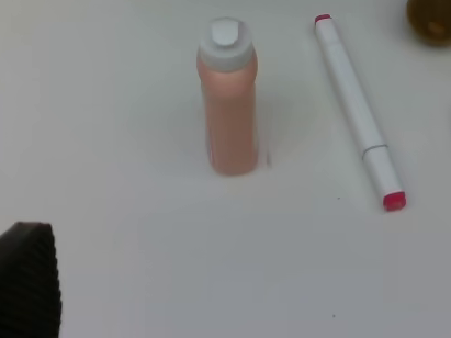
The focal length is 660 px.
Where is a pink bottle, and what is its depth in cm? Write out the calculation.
Position in the image: (226, 63)
Endpoints: (203, 96), (255, 96)
Size in the image = 255 − 203 = 52 px
Actual size ≈ 2.9 cm
Depth = focal length × actual size / size in the image = 660 × 2.9 / 52 = 36.8 cm
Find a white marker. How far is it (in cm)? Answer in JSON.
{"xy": [368, 137], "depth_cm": 43.0}
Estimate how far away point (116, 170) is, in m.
0.436
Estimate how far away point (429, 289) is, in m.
0.389
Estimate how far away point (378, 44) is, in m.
0.498
